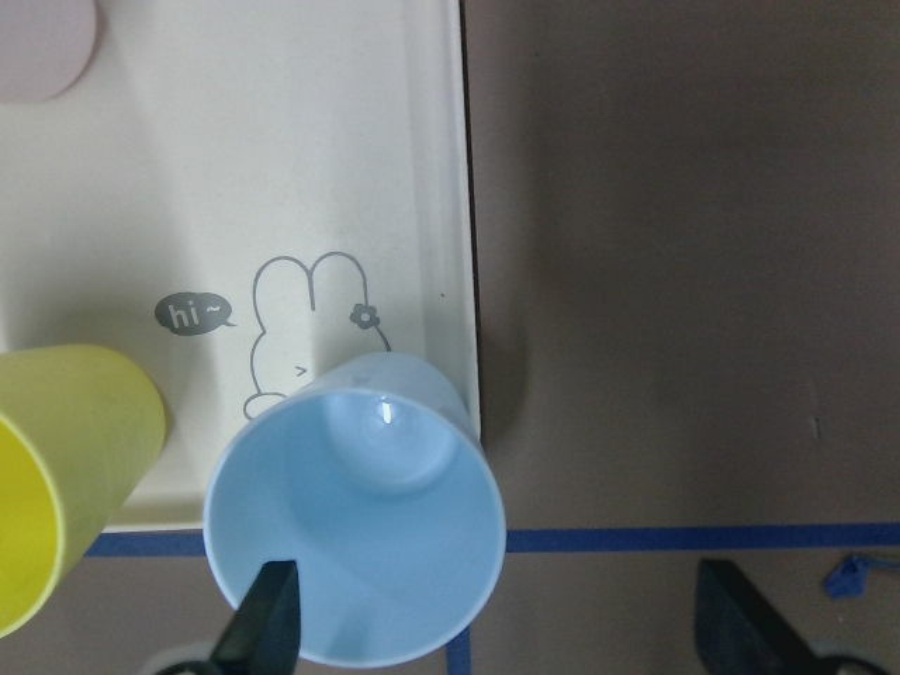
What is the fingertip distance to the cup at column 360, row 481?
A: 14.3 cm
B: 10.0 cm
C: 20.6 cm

B

